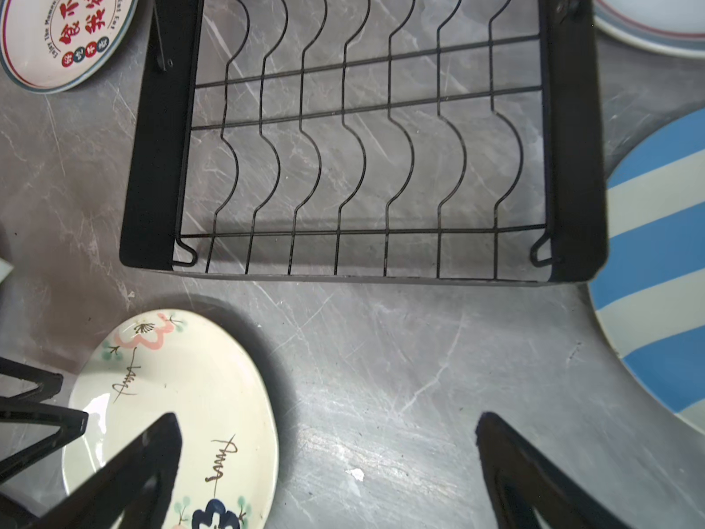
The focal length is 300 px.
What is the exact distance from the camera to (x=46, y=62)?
31.2cm

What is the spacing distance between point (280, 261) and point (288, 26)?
207 millimetres

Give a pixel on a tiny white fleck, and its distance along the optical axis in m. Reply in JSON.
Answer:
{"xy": [354, 474], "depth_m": 0.226}

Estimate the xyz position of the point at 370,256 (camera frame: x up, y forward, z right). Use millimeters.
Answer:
(6, 238, 13)

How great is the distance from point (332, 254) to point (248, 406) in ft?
0.443

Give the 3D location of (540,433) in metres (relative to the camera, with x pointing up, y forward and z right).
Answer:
(-0.105, 0.212, 0.123)

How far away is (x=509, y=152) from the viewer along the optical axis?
0.754 feet

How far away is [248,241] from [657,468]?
313mm

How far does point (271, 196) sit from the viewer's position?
254mm

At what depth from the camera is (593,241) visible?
0.534ft

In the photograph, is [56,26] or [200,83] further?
[56,26]

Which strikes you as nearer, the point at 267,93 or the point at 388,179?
the point at 388,179

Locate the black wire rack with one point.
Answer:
(161, 137)

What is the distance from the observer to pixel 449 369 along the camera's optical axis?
224 millimetres

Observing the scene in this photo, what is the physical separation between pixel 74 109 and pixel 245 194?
24.5cm

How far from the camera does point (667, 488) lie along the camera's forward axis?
20.1 cm

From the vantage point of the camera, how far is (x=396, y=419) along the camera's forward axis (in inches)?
8.90

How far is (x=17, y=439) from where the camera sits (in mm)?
275
